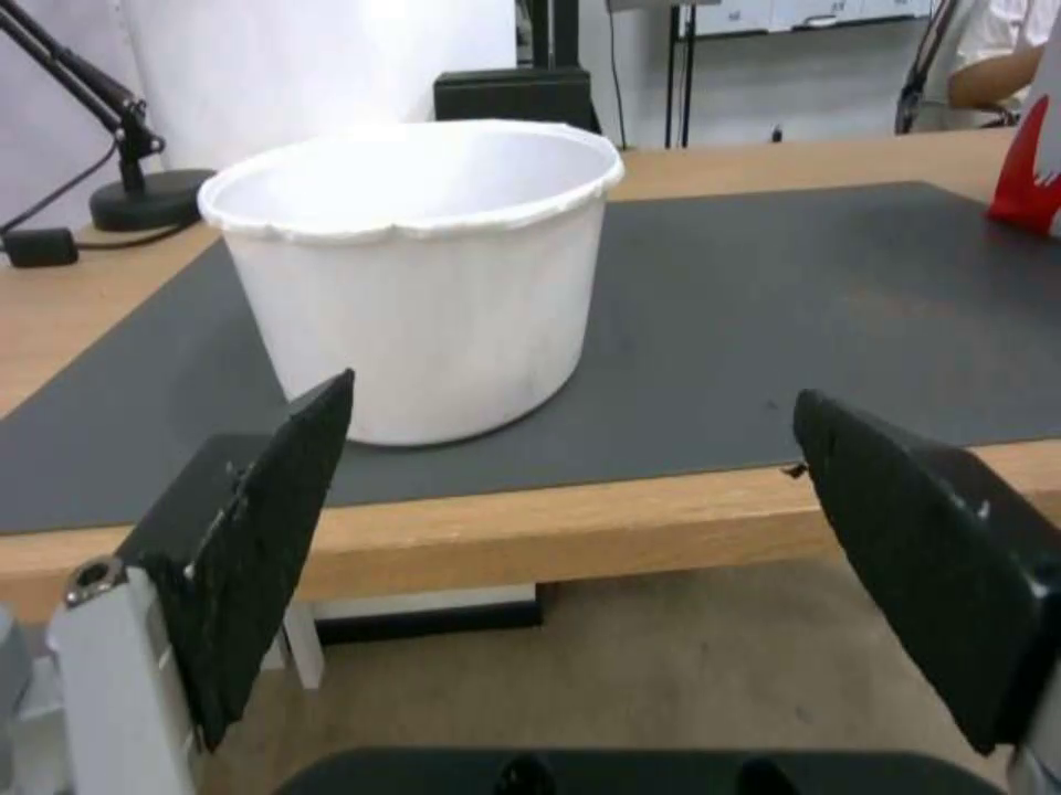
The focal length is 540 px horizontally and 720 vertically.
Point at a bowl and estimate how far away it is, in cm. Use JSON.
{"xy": [419, 275], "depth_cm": 22.5}
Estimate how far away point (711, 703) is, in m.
1.023
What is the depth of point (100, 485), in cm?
26.2
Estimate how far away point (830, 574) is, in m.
1.250
